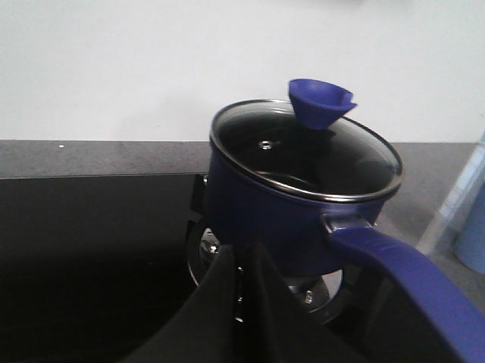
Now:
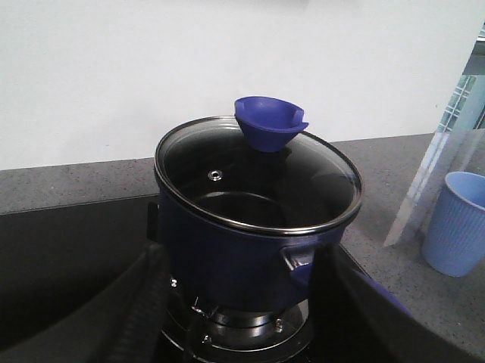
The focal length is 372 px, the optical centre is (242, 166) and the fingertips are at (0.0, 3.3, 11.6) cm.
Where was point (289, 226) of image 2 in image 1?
[330, 193]
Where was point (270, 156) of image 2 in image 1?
[316, 134]
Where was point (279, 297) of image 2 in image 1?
[314, 262]
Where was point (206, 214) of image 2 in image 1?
[255, 176]
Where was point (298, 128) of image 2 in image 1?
[347, 107]
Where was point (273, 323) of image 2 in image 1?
[303, 294]
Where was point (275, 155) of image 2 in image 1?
[321, 133]
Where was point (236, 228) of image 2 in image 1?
[281, 190]
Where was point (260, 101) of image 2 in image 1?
[312, 83]
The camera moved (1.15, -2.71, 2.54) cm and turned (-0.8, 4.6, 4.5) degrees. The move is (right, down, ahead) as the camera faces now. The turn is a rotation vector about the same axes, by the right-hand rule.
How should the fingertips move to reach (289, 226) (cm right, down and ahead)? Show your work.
In image 1: (330, 193)
Lens distortion: small
Without the rotation = (330, 193) rotated by (0.8, -4.6, -4.5) degrees = (301, 182)
Disparity in y = 182 - 226 = -44 px
Pixels from centre = 182 - 166 = 16 px
Depth = (focal length * move down - pixels from centre * move ahead) / disparity = (372 * (-2.71) - 16 * 2.54) / (-44) = (-1008.12 - 40.64) / (-44) = -1048.76 / (-44) = 23.8 cm
Right of the camera = (x - centre x) * depth / focal length = (289 - 242) * 23.8 / 372 = 3.0 cm
Down from the camera = (y - centre y) * depth / focal length = (226 - 166) * 23.8 / 372 = 3.8 cm
Offset = (right, down, depth) - fingertips = (3.0, 3.8, 23.8) - (0.0, 3.3, 11.6) = (3.0, 0.5, 12.2) cm
Between the fingers? no
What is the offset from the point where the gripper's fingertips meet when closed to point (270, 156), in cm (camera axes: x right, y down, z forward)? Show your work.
In image 1: (316, 134)
Lens distortion: small
Without the rotation = (316, 134) rotated by (0.8, -4.6, -4.5) degrees = (283, 125)
Disparity in y = 125 - 156 = -31 px
Pixels from centre = 125 - 166 = -41 px
Depth = (focal length * move down - pixels from centre * move ahead) / disparity = (372 * (-2.71) - (-41) * 2.54) / (-31) = (-1008.12 - (-104.14)) / (-31) = -903.98 / (-31) = 29.2 cm
Right of the camera = (x - centre x) * depth / focal length = (270 - 242) * 29.2 / 372 = 2.2 cm
Down from the camera = (y - centre y) * depth / focal length = (156 - 166) * 29.2 / 372 = -0.8 cm
Offset = (right, down, depth) - fingertips = (2.2, -0.8, 29.2) - (0.0, 3.3, 11.6) = (2.2, -4.1, 17.6) cm
Between the fingers? no
